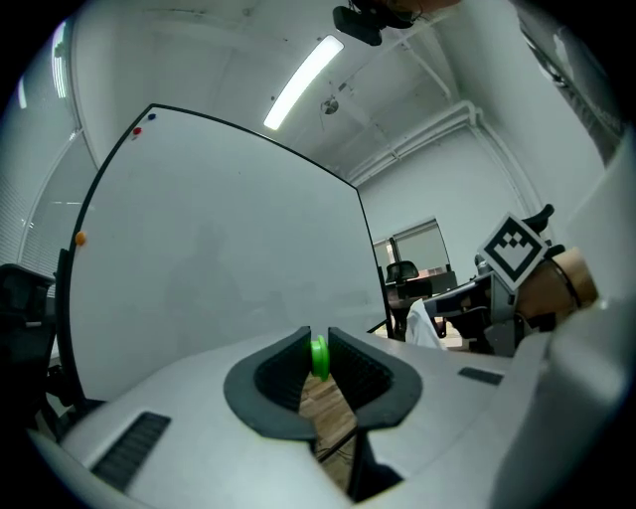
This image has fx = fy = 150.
Question: Say the depth of pixel <288, 291>.
A) 93.7 centimetres B) 43.6 centimetres
Answer: B)

Question: Is the magnet seen at <320, 357> less than 7 centimetres from the camera?
A) Yes B) No
Answer: B)

Question: Depth check: is pixel <264, 357> in front of pixel <271, 293> from the camera's point of view?
A) No B) Yes
Answer: B)

Question: What's the camera depth reading for pixel <284, 262>?
A) 45.4 centimetres B) 10.1 centimetres C) 96.4 centimetres D) 21.4 centimetres
Answer: A)

Question: Which of pixel <379, 187> or pixel <318, 237> is the shorter distance from the camera?
A) pixel <318, 237> B) pixel <379, 187>
Answer: A)

